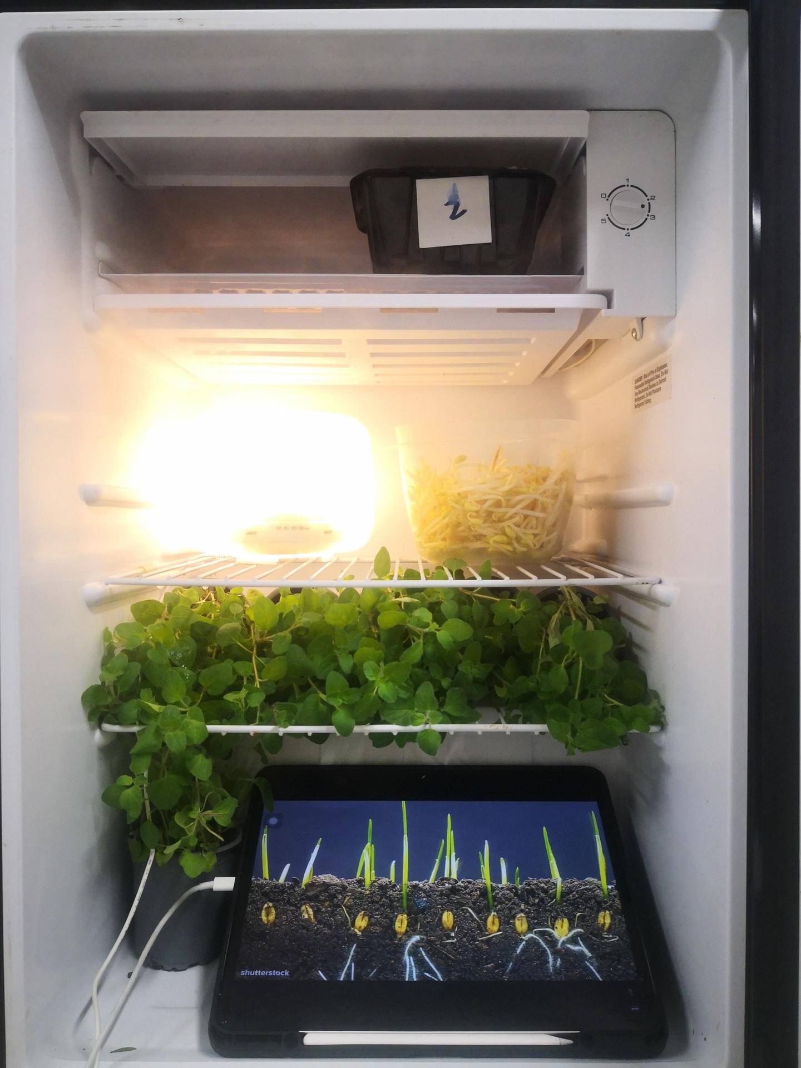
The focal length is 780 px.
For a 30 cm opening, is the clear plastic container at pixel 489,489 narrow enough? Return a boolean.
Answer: true
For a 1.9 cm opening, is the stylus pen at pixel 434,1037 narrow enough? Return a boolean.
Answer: true
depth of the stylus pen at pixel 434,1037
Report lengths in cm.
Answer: Roughly 47.1 cm from the viewpoint.
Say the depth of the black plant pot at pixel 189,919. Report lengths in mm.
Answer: About 539 mm from the camera.
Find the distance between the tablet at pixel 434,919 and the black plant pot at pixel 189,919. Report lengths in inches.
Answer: Looks like 6.7 in.
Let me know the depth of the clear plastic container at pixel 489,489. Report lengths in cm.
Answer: 56.7 cm.
